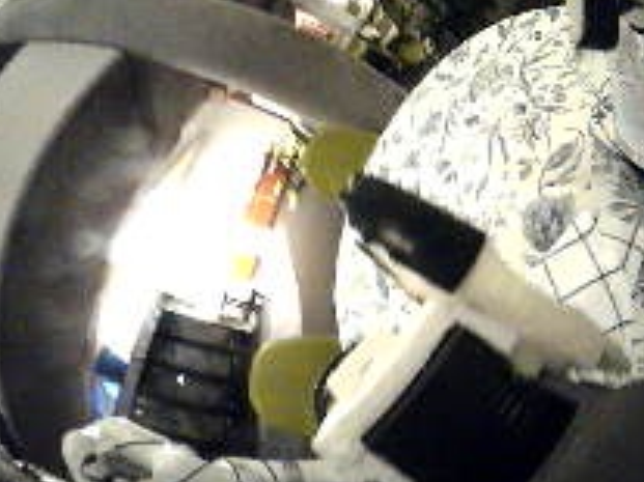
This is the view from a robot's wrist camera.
The range from the camera to point (409, 132) is 0.63 metres.
Measured from the camera, the closer of point (287, 88) and point (129, 377) is point (287, 88).
The real-world distance between point (318, 144) and point (312, 331) is approximately 1.96 metres.
